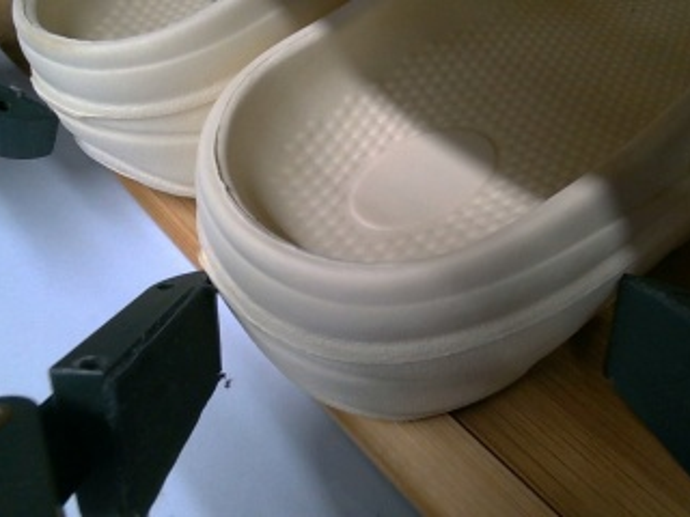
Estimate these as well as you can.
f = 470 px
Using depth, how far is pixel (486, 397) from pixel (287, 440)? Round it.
They're about 2 inches apart.

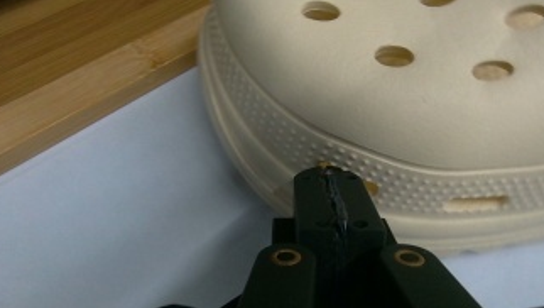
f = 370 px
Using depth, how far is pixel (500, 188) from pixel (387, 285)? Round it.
They're about 2 inches apart.

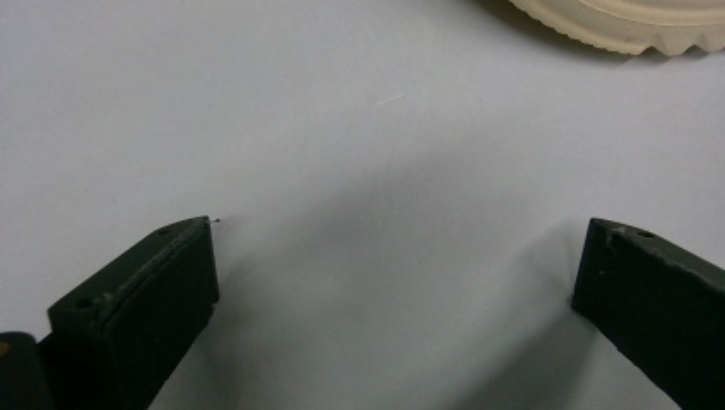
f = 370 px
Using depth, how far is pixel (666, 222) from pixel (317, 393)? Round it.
They're about 4 inches apart.

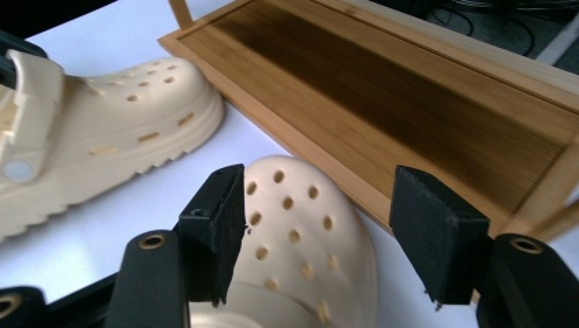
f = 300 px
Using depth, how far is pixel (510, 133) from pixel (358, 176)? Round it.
They're about 6 inches apart.

